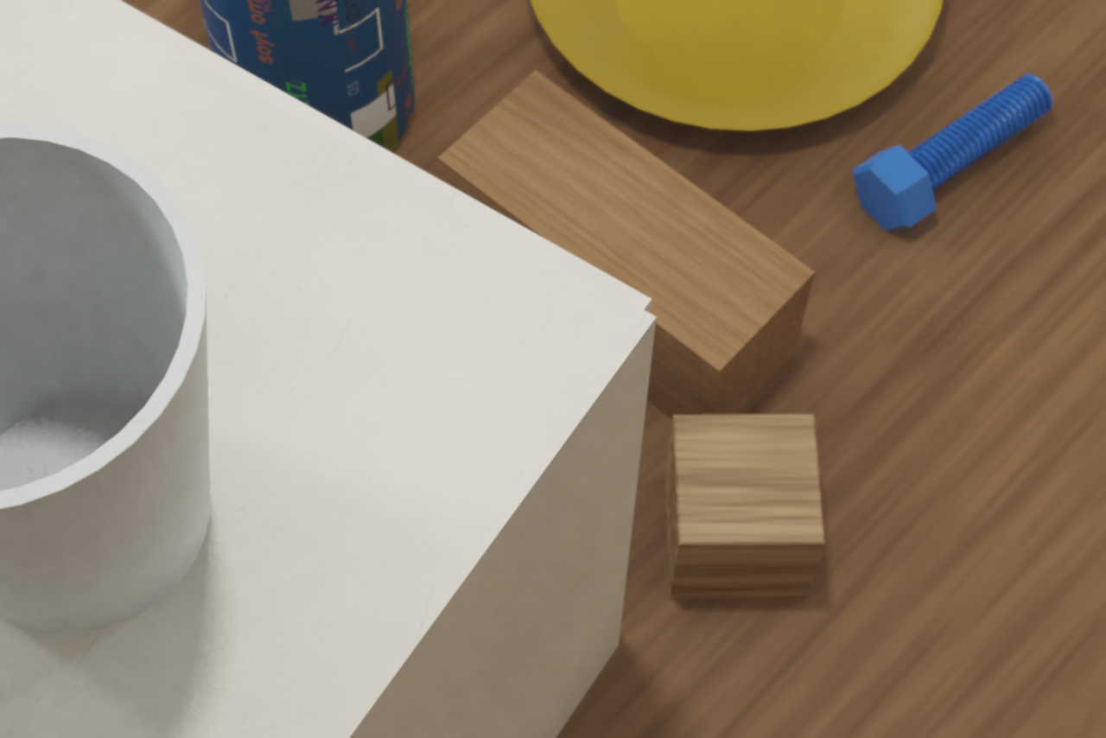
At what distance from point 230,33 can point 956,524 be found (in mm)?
274

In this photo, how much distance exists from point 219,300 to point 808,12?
348mm

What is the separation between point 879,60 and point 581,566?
0.272m

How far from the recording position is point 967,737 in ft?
1.879

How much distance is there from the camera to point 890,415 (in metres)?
0.624

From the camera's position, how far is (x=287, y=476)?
0.392 meters

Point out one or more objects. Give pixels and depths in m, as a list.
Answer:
- bolt (944, 155): 0.650 m

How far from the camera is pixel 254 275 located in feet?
1.360

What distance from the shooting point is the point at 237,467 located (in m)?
0.393

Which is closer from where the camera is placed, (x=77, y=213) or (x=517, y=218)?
(x=77, y=213)

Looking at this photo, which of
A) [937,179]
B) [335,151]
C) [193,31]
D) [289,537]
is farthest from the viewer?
[193,31]

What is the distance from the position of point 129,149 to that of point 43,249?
78 mm

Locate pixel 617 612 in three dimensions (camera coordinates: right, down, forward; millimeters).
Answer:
(19, 70, 554)

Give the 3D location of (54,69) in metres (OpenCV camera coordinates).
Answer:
(-0.114, -0.068, 0.440)

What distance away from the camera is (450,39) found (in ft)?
2.278

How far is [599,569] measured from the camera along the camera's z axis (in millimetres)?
497

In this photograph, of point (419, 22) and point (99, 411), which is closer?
point (99, 411)

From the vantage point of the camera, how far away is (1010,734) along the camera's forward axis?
573 mm
